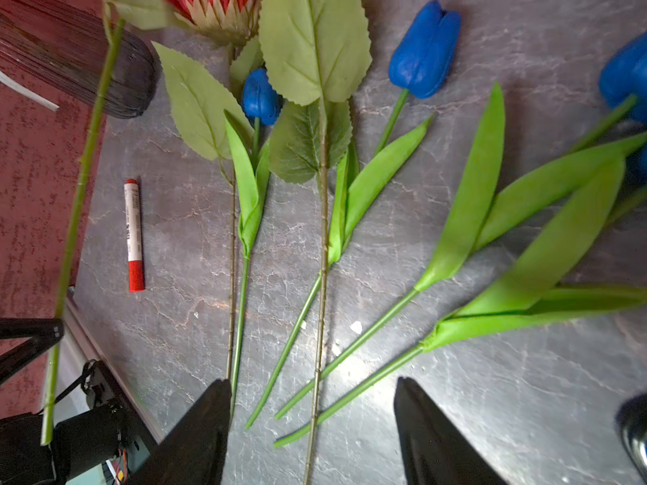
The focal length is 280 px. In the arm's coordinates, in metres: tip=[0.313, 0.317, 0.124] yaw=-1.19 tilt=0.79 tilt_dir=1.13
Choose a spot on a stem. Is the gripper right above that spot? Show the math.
Stem: at (413, 293)
Going straight down, the gripper lands at: (402, 333)
Error right in the picture ~ 0.010 m
Error up in the picture ~ 0.026 m
Picture right, in the arm's axes = (cos(yaw), sin(yaw)) = (cos(-1.19), sin(-1.19)) = (0.372, -0.928)
Picture up, in the arm's axes = (-sin(yaw), cos(yaw)) = (0.928, 0.372)
Move = error right * picture right + error up * picture up = 0.010 * (0.372, -0.928) + 0.026 * (0.928, 0.372) = (0.028, 0.000) m
New position = tip + move = (0.313, 0.317) + (0.028, 0.000) = (0.341, 0.317) m
Length of the move = sqrt(0.028**2 + 0.000**2) = 0.028 m
Lined up (within 0.02 m)? 0.028 >= 0.02, so no
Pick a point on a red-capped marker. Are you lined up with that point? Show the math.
Red-capped marker: at (132, 186)
Going straight down, the gripper lands at: (402, 333)
Error right in the picture ~ -0.354 m
Error up in the picture ~ 0.139 m
Picture right, in the arm's axes = (cos(yaw), sin(yaw)) = (cos(-1.19), sin(-1.19)) = (0.372, -0.928)
Picture up, in the arm's axes = (-sin(yaw), cos(yaw)) = (0.928, 0.372)
Move = error right * picture right + error up * picture up = -0.354 * (0.372, -0.928) + 0.139 * (0.928, 0.372) = (-0.003, 0.380) m
New position = tip + move = (0.313, 0.317) + (-0.003, 0.380) = (0.310, 0.697) m
Length of the move = sqrt((-0.003)**2 + 0.380**2) = 0.380 m
Lined up (within 0.02 m)? 0.380 >= 0.02, so no
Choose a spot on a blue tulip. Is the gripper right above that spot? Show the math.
Blue tulip: at (260, 97)
Going straight down, the gripper lands at: (402, 333)
Error right in the picture ~ -0.107 m
Error up in the picture ~ 0.174 m
Picture right, in the arm's axes = (cos(yaw), sin(yaw)) = (cos(-1.19), sin(-1.19)) = (0.372, -0.928)
Picture up, in the arm's axes = (-sin(yaw), cos(yaw)) = (0.928, 0.372)
Move = error right * picture right + error up * picture up = -0.107 * (0.372, -0.928) + 0.174 * (0.928, 0.372) = (0.122, 0.164) m
New position = tip + move = (0.313, 0.317) + (0.122, 0.164) = (0.435, 0.481) m
Length of the move = sqrt(0.122**2 + 0.164**2) = 0.204 m
Lined up (within 0.02 m)? 0.204 >= 0.02, so no
